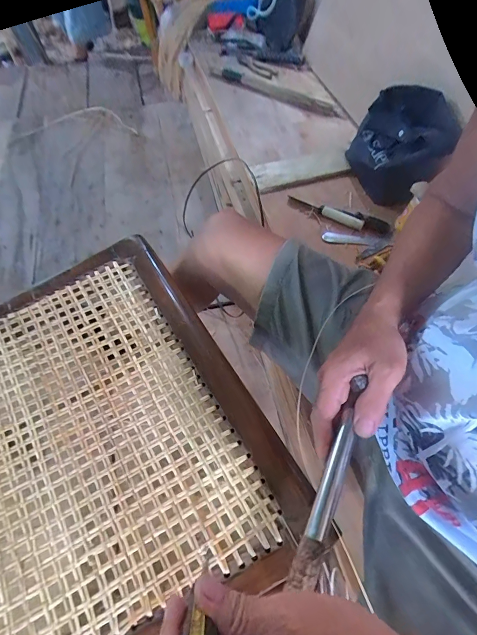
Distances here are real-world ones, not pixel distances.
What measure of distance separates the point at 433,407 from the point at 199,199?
1.023 m

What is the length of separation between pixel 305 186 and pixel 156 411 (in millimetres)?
642

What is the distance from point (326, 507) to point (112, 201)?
1.151m

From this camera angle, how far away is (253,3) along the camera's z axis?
3.901 feet

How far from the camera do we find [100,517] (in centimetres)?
35.4

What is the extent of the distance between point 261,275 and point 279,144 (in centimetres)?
51.6

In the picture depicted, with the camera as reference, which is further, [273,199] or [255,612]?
[273,199]

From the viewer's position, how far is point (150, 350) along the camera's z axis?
1.479 ft

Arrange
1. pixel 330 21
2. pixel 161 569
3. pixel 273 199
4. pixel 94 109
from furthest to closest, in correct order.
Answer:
pixel 94 109 → pixel 330 21 → pixel 273 199 → pixel 161 569

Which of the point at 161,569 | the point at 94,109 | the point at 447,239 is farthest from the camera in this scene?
the point at 94,109

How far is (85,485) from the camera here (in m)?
0.369

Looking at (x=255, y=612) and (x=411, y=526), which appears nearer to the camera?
(x=255, y=612)

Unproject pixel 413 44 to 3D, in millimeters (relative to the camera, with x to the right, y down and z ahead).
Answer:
(465, -727, 930)

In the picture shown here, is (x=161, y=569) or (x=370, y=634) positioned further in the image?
(x=161, y=569)

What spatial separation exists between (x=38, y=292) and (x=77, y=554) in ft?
1.115

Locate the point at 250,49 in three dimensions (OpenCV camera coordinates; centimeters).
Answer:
(3.9, -89.0, 116.3)

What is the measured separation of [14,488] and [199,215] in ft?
3.264

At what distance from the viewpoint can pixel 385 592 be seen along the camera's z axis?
34.3cm

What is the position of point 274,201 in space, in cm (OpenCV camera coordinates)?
(8.2, -26.3, 79.3)

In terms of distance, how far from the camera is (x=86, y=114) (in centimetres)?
136.9

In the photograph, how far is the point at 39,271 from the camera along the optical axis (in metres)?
1.097

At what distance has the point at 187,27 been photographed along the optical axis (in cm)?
121.3

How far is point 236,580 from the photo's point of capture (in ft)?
1.062
